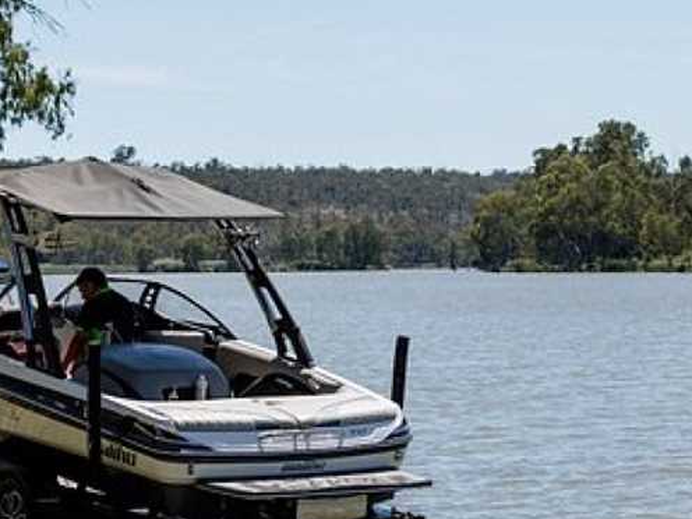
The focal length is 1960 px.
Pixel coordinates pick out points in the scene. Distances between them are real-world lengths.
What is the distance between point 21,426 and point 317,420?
251 centimetres

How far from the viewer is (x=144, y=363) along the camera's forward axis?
606 inches

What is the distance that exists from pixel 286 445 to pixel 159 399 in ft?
3.87

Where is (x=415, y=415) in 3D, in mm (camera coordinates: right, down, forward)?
(1117, 2518, 31744)

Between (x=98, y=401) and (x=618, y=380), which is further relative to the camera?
(x=618, y=380)

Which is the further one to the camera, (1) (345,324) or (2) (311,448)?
(1) (345,324)

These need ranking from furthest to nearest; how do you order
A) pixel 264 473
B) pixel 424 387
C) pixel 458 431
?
pixel 424 387 > pixel 458 431 > pixel 264 473

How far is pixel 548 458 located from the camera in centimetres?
2557

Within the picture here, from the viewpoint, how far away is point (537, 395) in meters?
37.6

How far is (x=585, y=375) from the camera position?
44472 mm

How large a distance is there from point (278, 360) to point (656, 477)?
26.8 feet

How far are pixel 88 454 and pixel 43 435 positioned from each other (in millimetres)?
638

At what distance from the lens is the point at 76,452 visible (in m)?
15.2

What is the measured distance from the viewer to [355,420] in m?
15.2

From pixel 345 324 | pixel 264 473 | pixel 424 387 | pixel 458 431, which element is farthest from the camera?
pixel 345 324

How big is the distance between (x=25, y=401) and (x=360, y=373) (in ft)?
94.1

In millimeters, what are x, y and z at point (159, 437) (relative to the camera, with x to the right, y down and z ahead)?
(-1369, 1308, 14375)

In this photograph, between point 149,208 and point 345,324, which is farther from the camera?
point 345,324

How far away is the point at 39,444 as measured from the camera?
51.0ft

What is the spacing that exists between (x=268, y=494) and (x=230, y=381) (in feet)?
10.0

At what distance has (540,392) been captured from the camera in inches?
1512

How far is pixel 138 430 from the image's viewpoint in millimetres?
14550

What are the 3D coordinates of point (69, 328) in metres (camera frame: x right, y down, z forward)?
(-2.41, 0.60, 16.99)
